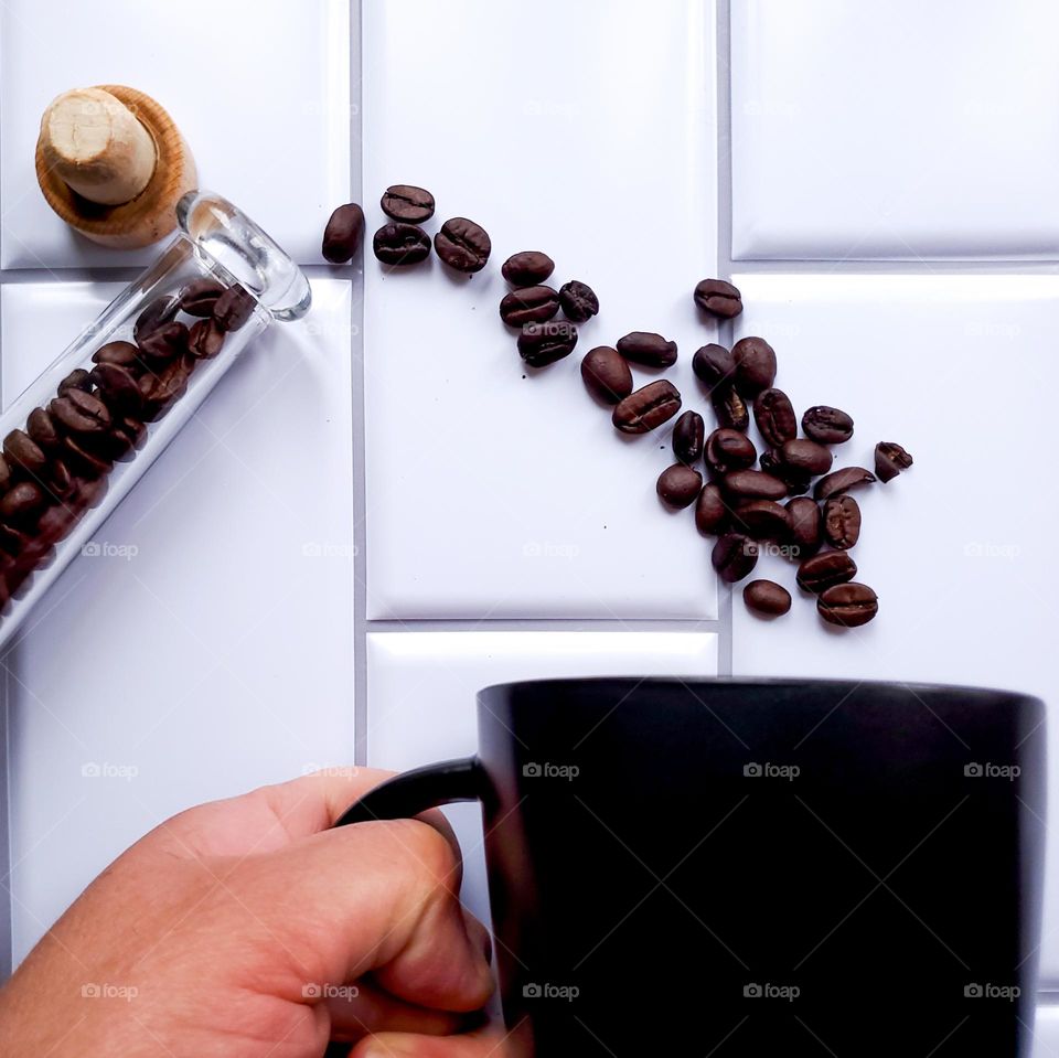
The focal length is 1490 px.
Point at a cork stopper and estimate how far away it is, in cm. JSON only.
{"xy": [113, 164], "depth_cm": 26.7}
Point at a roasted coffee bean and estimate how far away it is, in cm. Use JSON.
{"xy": [648, 407], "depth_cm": 28.5}
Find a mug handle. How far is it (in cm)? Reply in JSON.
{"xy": [419, 791], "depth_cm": 23.5}
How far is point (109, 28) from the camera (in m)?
0.291
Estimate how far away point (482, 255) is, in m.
0.285
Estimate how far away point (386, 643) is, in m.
0.286
